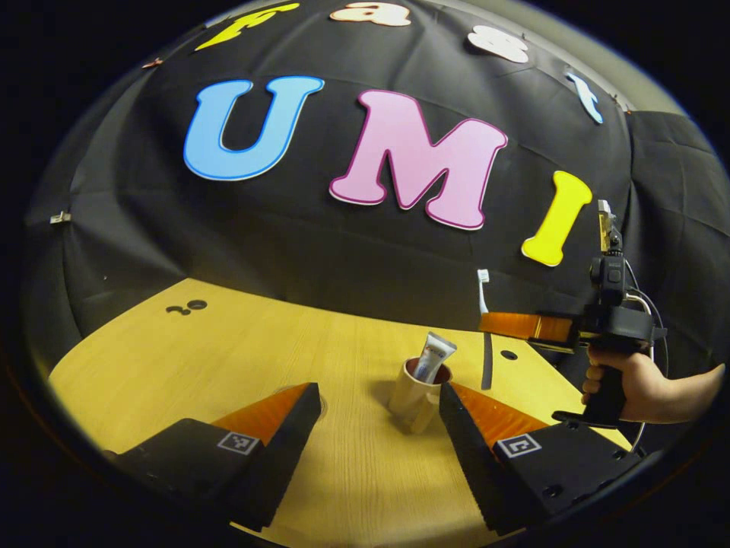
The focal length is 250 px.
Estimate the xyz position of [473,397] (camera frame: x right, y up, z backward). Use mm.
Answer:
(61, -82, -114)

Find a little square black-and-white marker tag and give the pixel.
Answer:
(237, 442)

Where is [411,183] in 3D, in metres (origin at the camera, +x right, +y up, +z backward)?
(0.095, 0.216, -0.474)

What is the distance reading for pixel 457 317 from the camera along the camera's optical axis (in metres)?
0.629

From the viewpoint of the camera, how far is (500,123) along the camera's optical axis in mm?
405

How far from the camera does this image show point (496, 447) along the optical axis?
0.198 feet

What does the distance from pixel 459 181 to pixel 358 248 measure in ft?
0.938

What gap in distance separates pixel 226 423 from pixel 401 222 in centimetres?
50.7

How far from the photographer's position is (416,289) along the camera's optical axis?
0.594 m

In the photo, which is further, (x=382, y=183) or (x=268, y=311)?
(x=268, y=311)

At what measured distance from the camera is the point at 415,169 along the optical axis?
0.459m

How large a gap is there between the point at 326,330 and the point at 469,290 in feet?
1.243

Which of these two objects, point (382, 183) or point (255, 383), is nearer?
point (255, 383)

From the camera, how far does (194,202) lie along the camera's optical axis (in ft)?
1.550

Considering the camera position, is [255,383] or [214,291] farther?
[214,291]

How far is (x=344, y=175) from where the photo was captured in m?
0.465

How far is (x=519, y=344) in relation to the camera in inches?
23.92

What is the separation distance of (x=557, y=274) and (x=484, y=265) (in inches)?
11.01
